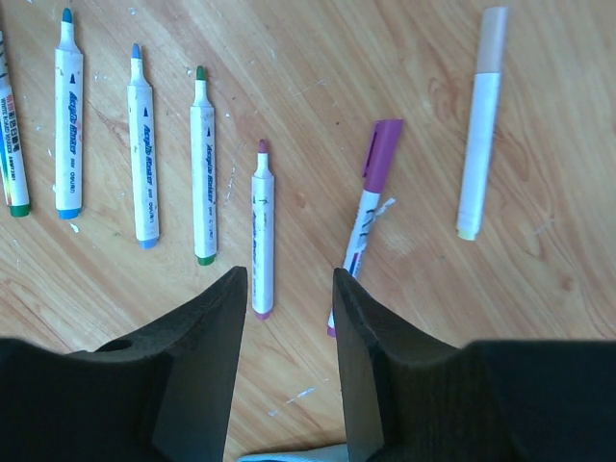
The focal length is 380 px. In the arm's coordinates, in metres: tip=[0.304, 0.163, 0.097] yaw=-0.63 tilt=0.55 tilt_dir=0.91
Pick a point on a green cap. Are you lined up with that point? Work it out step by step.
Green cap: pixel (17, 211)
Where the gripper would land: (292, 217)
Offset right in the picture: about -0.161 m
Offset up in the picture: about 0.007 m
Picture right, in the arm's axes = (cos(yaw), sin(yaw)) = (cos(-0.63), sin(-0.63)) = (0.808, -0.589)
Picture up, in the arm's axes = (-sin(yaw), cos(yaw)) = (0.589, 0.808)
Move = offset right * picture right + offset up * picture up = -0.161 * (0.808, -0.589) + 0.007 * (0.589, 0.808) = (-0.126, 0.100) m
Goal = tip + move = (0.304, 0.163) + (-0.126, 0.100) = (0.178, 0.263) m
Length of the move = sqrt((-0.126)^2 + 0.100^2) = 0.161 m
Lined up (within 0.02 m)? 0.161 >= 0.02, so no
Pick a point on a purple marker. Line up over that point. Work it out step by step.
Purple marker: pixel (386, 132)
Where the gripper would land: (292, 217)
Offset right in the picture: about 0.052 m
Offset up in the picture: about 0.051 m
Picture right, in the arm's axes = (cos(yaw), sin(yaw)) = (cos(-0.63), sin(-0.63)) = (0.808, -0.589)
Picture up, in the arm's axes = (-sin(yaw), cos(yaw)) = (0.589, 0.808)
Move = offset right * picture right + offset up * picture up = 0.052 * (0.808, -0.589) + 0.051 * (0.589, 0.808) = (0.072, 0.011) m
Goal = tip + move = (0.304, 0.163) + (0.072, 0.011) = (0.376, 0.174) m
Length of the move = sqrt(0.072^2 + 0.011^2) = 0.073 m
Lined up already (within 0.02 m)? 0.073 >= 0.02, so no
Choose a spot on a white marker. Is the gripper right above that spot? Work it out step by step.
White marker: pixel (486, 87)
Where the gripper would land: (292, 217)
Offset right in the picture: about 0.102 m
Offset up in the picture: about 0.074 m
Picture right, in the arm's axes = (cos(yaw), sin(yaw)) = (cos(-0.63), sin(-0.63)) = (0.808, -0.589)
Picture up, in the arm's axes = (-sin(yaw), cos(yaw)) = (0.589, 0.808)
Move = offset right * picture right + offset up * picture up = 0.102 * (0.808, -0.589) + 0.074 * (0.589, 0.808) = (0.126, 0.000) m
Goal = tip + move = (0.304, 0.163) + (0.126, 0.000) = (0.430, 0.163) m
Length of the move = sqrt(0.126^2 + 0.000^2) = 0.126 m
Lined up (within 0.02 m)? 0.126 >= 0.02, so no
